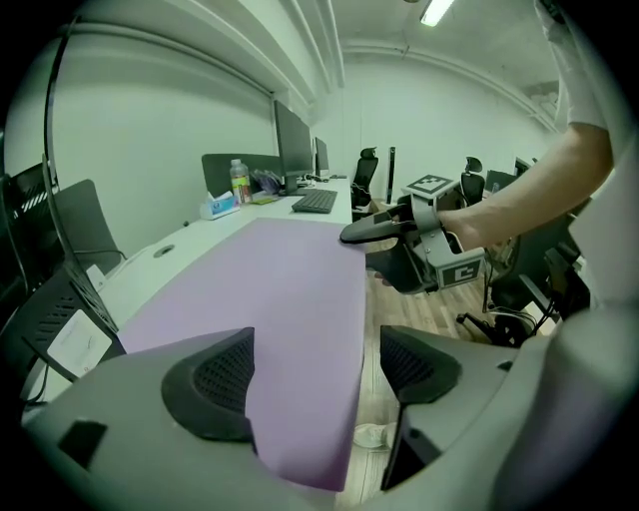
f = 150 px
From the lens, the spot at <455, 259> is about 118mm away.
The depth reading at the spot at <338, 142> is 2081mm.
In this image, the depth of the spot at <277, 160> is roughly 1026mm.
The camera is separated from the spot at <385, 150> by 2063mm.
